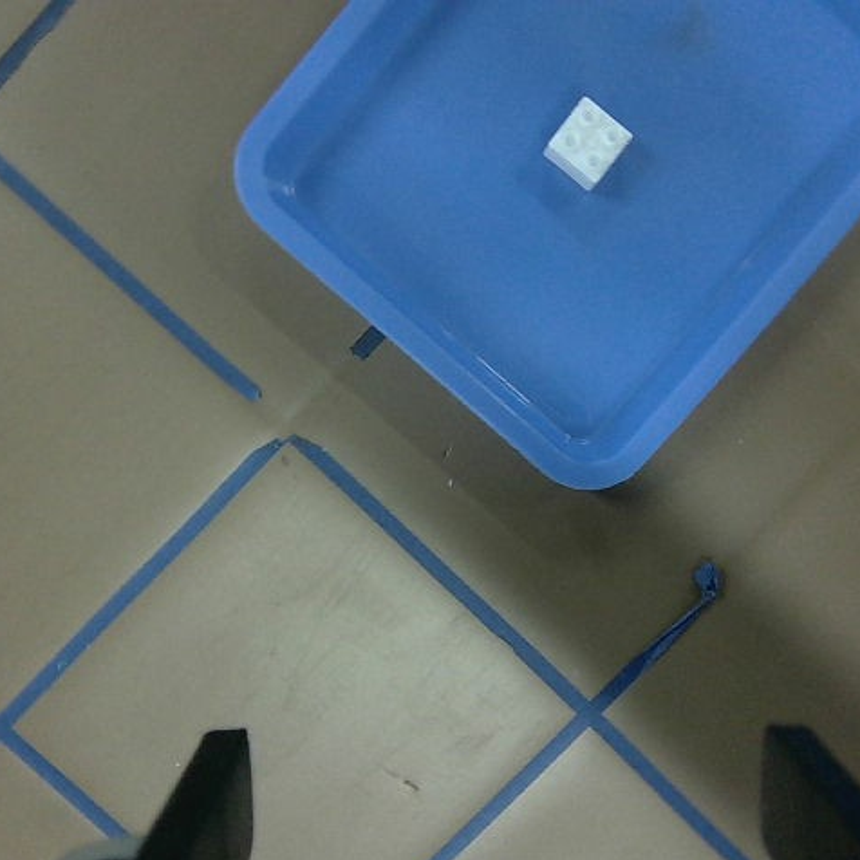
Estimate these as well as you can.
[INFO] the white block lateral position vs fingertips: 6.8cm to the right.
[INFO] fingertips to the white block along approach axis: 31.9cm.
